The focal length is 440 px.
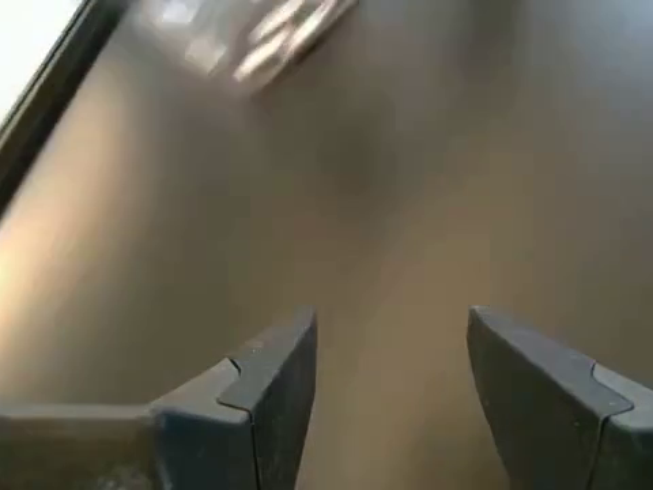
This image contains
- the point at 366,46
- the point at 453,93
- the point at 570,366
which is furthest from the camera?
the point at 366,46

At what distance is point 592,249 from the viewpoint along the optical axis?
0.22 m

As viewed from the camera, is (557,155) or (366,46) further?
(366,46)

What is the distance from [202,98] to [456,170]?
22.4cm

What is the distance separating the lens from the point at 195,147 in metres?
0.35

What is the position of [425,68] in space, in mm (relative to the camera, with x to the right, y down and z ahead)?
(70, -124, 309)

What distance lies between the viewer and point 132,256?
31.6cm

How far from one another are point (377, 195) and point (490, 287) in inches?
3.51

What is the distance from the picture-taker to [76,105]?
1.392 feet

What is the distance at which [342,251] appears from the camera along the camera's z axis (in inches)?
10.45

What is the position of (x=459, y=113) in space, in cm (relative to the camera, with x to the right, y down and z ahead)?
(8.6, -8.5, 28.3)

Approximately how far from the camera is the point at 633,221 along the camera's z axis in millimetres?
220

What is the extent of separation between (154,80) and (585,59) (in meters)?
0.35

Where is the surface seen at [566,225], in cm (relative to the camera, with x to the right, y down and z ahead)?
(12.8, -1.1, 23.0)

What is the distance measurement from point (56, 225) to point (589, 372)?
0.39 m

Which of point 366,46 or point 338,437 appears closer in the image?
point 338,437

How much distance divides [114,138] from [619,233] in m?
0.38

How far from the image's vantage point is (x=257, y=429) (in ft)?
0.21

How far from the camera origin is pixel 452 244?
24.5 centimetres

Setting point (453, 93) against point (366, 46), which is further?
point (366, 46)

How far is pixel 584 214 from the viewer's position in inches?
9.03

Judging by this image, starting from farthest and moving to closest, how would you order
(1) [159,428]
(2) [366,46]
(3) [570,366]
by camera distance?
(2) [366,46]
(3) [570,366]
(1) [159,428]

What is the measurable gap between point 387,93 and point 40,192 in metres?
0.30
